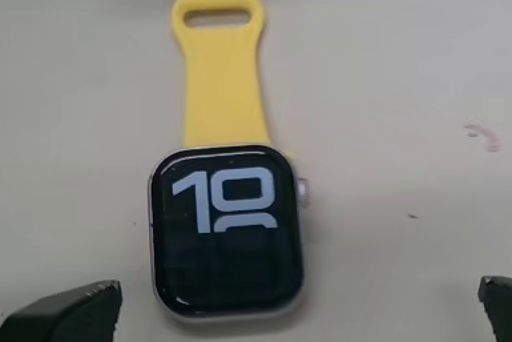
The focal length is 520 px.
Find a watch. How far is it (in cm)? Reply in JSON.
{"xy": [226, 196], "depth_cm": 11.2}
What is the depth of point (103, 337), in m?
0.090
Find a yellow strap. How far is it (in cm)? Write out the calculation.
Pixel: (220, 53)
Opposite edges: (176, 36), (260, 34)
Apparent span = √((260 - 176)² + (36 - 34)²) = 84 px
Physical span ≈ 2.4 cm
Distance from the camera = focal length · physical span / apparent span = 520 · 2.4 / 84 = 14.9 cm
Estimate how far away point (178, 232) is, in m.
0.111
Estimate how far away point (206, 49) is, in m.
0.147
